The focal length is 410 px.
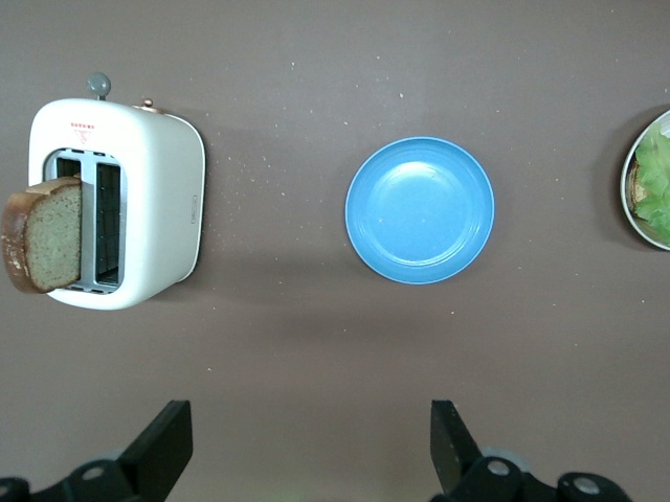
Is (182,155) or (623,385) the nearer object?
(182,155)

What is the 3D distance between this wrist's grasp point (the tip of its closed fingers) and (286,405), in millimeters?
507

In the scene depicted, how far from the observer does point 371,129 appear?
547mm

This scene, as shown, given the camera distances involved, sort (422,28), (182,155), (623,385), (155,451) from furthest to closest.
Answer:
(623,385) → (422,28) → (182,155) → (155,451)

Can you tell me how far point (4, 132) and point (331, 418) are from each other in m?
0.631

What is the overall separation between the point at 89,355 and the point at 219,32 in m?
0.517

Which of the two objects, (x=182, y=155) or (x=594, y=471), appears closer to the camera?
(x=182, y=155)

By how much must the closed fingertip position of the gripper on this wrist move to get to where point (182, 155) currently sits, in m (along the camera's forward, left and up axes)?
(0.320, 0.176, 0.183)

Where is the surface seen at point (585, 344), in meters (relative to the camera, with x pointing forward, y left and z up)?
(0.598, -0.367, -0.132)

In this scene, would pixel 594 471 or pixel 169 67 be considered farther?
pixel 594 471

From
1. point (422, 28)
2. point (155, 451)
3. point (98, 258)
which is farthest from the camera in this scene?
point (422, 28)

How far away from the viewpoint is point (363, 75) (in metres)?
0.534

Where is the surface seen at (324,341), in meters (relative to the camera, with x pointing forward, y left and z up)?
(0.612, 0.022, -0.129)

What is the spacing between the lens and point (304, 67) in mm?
534

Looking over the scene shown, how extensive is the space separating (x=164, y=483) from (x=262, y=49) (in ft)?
1.747

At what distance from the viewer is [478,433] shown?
0.633 meters

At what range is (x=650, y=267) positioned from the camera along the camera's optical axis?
57.1 centimetres

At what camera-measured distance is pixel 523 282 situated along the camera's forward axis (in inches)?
22.93

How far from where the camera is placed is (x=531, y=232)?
56.8 centimetres

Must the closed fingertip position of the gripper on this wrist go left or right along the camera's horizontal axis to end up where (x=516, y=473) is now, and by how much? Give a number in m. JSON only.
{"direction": "right", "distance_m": 0.056}

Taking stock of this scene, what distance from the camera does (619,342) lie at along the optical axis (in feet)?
1.953

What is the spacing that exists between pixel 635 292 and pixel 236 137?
0.609 meters

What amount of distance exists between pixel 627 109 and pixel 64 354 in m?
0.890

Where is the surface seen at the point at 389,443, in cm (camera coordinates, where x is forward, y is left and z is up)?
(64.2, -8.2, -30.0)

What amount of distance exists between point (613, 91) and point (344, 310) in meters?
0.465

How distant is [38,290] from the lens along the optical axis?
0.379 metres

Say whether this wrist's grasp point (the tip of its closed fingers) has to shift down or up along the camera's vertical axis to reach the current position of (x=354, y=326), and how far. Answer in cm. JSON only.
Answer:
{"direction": "down", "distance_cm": 4.4}
